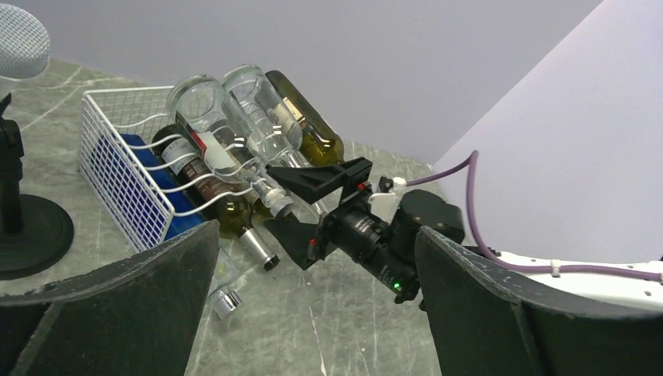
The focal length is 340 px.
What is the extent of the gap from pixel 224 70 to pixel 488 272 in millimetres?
751

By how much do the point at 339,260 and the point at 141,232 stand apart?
14.20 inches

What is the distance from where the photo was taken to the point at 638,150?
2.418 feet

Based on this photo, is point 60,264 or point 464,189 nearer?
point 60,264

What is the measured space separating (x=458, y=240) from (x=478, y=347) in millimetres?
256

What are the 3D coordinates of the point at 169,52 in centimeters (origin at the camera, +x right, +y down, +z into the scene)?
(-32.4, -27.7, 67.3)

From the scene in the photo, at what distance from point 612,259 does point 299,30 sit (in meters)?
0.85

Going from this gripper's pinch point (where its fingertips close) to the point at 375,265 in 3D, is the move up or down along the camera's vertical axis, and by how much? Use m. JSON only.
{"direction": "down", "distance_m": 0.068}

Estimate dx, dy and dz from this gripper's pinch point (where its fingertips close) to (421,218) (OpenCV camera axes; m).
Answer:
(0.095, 0.010, 0.178)

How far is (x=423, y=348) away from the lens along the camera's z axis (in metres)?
0.64

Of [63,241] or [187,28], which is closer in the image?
[63,241]

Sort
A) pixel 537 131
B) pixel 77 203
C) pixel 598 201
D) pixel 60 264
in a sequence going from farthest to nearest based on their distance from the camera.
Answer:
pixel 537 131 > pixel 598 201 > pixel 77 203 > pixel 60 264

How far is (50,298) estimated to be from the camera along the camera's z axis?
0.211ft

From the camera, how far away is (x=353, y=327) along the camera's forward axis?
1.928 feet

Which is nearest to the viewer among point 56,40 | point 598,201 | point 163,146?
point 163,146

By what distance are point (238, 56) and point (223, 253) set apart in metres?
0.45

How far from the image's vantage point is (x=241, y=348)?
1.537 ft

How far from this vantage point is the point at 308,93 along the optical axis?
0.83 m

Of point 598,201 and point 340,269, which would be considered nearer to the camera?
point 340,269

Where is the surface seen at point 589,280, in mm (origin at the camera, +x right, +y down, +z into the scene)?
(266, 92, 343)

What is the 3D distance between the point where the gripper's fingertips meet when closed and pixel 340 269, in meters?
0.53

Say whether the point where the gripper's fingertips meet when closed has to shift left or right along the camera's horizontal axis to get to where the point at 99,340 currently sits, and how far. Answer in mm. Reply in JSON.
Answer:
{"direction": "left", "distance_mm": 42}

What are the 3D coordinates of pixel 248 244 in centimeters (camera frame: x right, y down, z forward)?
(-12.9, 8.4, 53.1)

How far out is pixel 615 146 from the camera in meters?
0.77

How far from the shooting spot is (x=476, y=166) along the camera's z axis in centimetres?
106.1

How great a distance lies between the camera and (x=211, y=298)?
1.448 ft

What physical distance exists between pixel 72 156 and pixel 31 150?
0.157 feet
